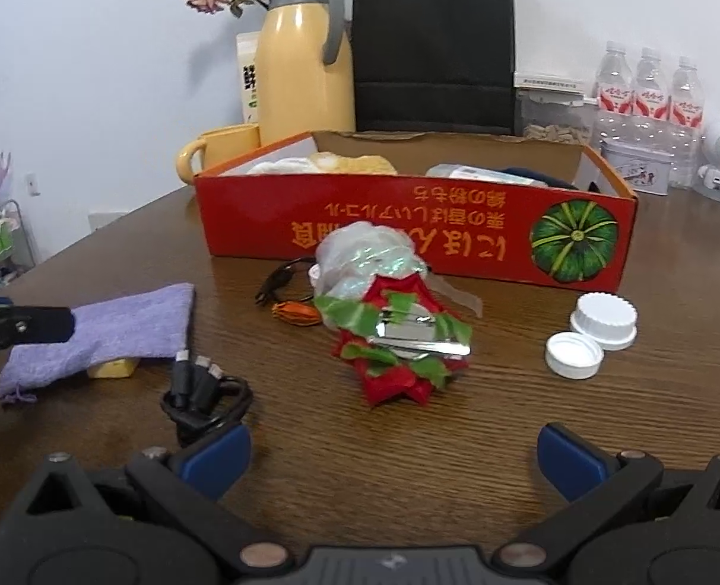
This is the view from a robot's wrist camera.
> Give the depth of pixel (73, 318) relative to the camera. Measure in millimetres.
About 196 mm.
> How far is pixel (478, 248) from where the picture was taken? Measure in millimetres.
The camera is 285 mm from pixel (478, 248).
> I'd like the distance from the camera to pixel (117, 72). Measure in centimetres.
It's roughly 94 cm from the lens.
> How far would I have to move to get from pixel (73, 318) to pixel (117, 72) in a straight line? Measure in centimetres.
~108 cm
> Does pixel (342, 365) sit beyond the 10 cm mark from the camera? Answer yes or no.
Yes.
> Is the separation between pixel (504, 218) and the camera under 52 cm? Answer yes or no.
Yes.
